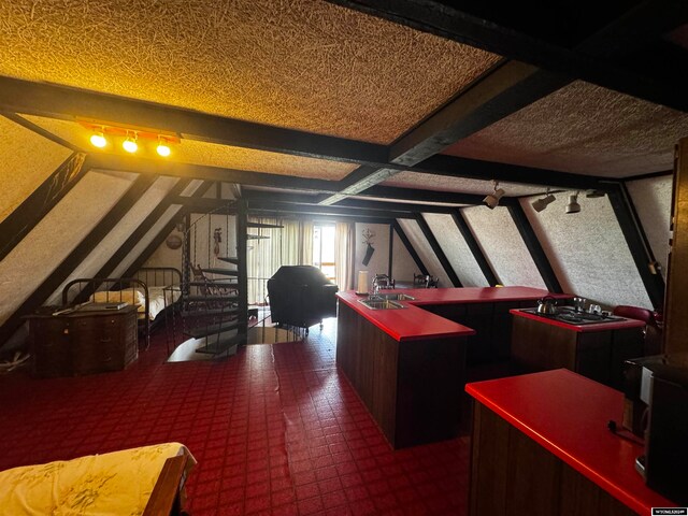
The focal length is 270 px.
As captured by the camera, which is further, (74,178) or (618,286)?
(618,286)

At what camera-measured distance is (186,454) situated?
4.12 feet

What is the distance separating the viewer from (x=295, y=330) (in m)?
4.63

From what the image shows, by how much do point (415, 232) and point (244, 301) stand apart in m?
4.34

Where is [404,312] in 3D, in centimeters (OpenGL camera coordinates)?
(60, -53, -262)

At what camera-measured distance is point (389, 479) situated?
68.0 inches

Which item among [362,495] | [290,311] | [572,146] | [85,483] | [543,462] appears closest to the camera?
[543,462]

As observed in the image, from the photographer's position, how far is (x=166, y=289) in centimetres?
450

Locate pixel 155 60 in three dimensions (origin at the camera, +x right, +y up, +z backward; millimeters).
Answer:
(-739, 772, -1048)

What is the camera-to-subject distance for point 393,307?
9.20 ft

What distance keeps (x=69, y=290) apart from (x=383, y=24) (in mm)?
4839

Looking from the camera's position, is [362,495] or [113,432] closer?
[362,495]

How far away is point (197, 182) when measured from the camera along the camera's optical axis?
480 cm

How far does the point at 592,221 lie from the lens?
124 inches

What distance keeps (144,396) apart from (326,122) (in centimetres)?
295

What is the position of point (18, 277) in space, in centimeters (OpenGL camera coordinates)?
(-309, -19, -254)

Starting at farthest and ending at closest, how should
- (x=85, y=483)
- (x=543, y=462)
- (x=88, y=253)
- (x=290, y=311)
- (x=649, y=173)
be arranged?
(x=290, y=311) → (x=88, y=253) → (x=649, y=173) → (x=85, y=483) → (x=543, y=462)

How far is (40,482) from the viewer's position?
110 cm

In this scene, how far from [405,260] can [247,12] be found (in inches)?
290

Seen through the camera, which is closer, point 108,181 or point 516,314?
point 108,181

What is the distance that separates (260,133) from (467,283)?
584 cm

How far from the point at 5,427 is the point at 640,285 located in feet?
20.6

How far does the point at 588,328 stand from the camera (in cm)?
249
